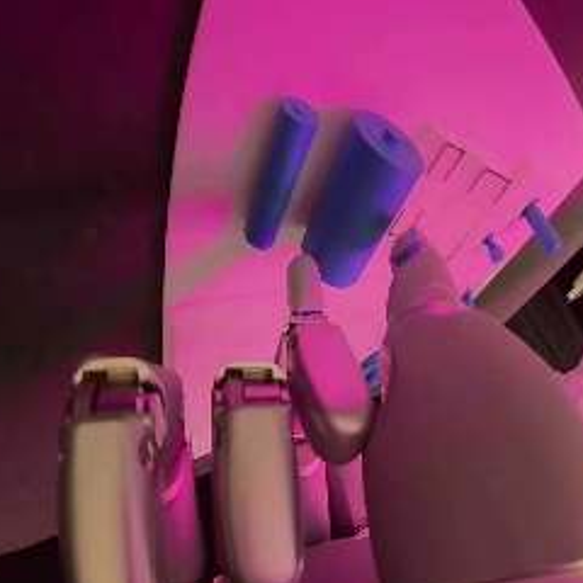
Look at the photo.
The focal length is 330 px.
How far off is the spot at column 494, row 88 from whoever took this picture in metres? ~0.141 m
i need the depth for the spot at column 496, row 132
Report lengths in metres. ~0.166 m
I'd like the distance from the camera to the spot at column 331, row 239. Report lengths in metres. ~0.140 m
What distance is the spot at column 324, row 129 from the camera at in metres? ~0.130 m
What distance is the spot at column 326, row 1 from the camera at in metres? ~0.094 m
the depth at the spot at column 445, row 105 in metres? ~0.141 m
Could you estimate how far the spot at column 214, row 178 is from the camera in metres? ~0.128 m
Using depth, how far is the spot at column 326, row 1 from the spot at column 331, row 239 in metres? ~0.075 m
